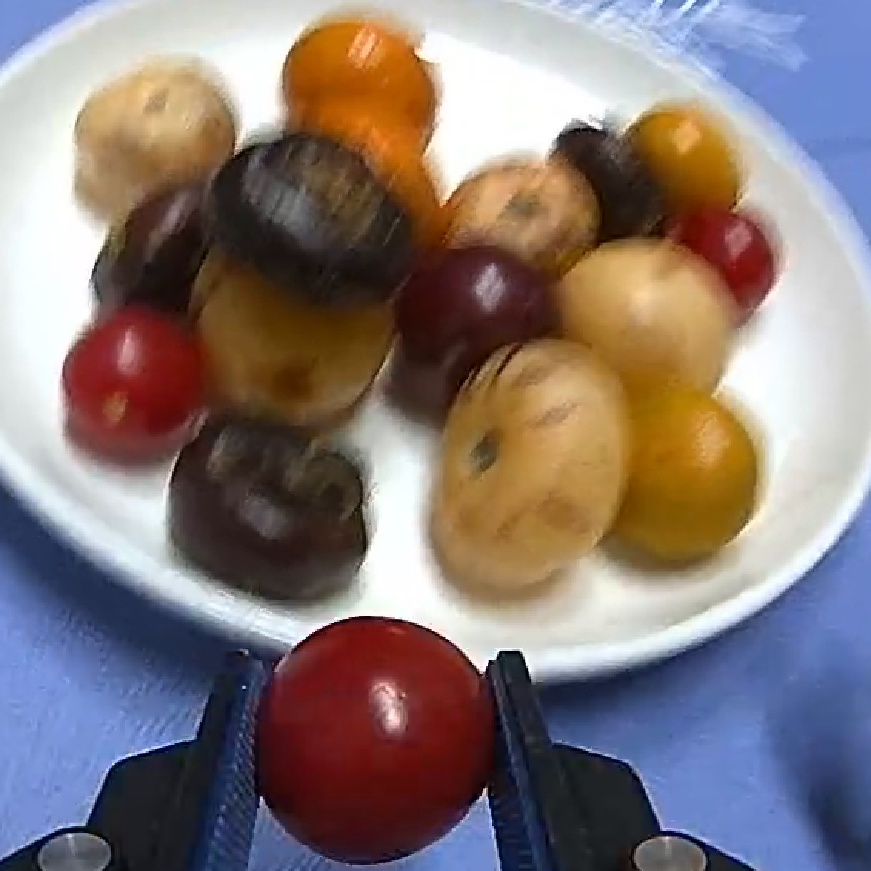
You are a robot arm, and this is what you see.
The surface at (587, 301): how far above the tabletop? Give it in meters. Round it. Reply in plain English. It's 0.04 m up.
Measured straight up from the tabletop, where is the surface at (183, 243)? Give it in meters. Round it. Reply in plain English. Its height is 0.04 m.
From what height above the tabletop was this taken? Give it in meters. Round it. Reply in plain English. It's 0.18 m up.
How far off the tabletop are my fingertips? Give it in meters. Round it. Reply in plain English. I'd estimate 0.06 m.
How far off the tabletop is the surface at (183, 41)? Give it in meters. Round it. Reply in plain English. Its height is 0.02 m.
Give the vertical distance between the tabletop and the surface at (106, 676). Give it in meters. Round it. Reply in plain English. Its height is 0.00 m.
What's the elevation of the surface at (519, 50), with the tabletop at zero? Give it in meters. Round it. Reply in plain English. It's 0.02 m up.
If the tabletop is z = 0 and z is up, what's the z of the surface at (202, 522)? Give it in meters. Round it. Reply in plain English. Its height is 0.03 m.
